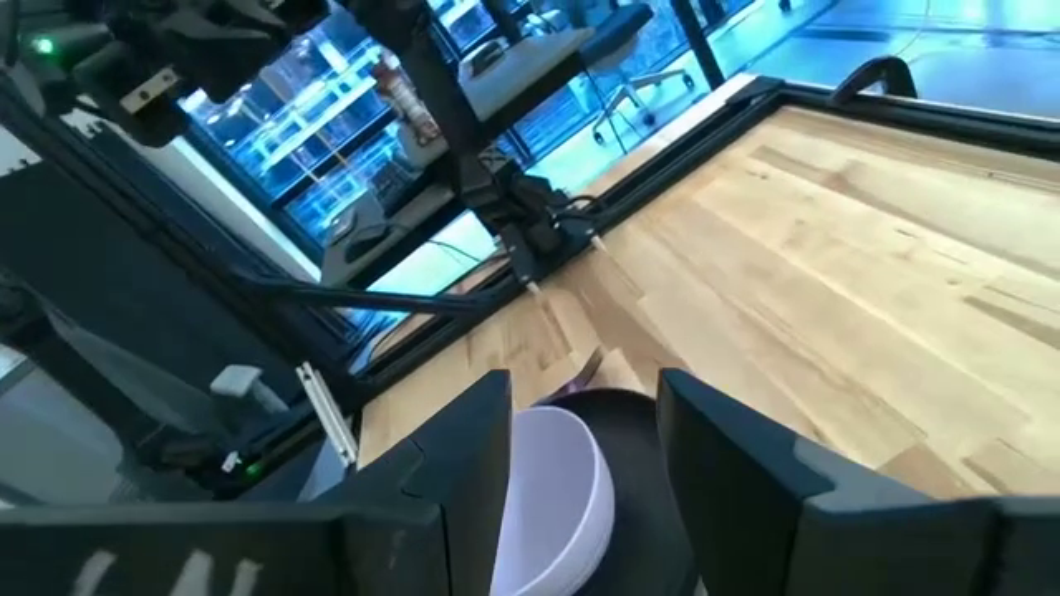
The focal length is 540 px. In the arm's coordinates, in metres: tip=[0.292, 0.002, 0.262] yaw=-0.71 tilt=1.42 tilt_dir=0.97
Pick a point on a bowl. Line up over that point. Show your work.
Bowl: pixel (557, 522)
Spot straight below the gripper: below the picture
Error right in the picture ≈ -0.157 m
Error up in the picture ≈ 0.176 m
Picture right, in the arm's axes = (cos(yaw), sin(yaw)) = (cos(-0.71), sin(-0.71)) = (0.758, -0.652)
Picture up, in the arm's axes = (-sin(yaw), cos(yaw)) = (0.652, 0.758)
Move = error right × picture right + error up × picture up = -0.157 × (0.758, -0.652) + 0.176 × (0.652, 0.758) = (-0.004, 0.236) m
New position = tip + move = (0.292, 0.002) + (-0.004, 0.236) = (0.288, 0.238) m
Distance to move = √((-0.004)² + 0.236²) = 0.236 m
Lined up to begin with (within 0.02 m)? 0.236 ≥ 0.02, so no
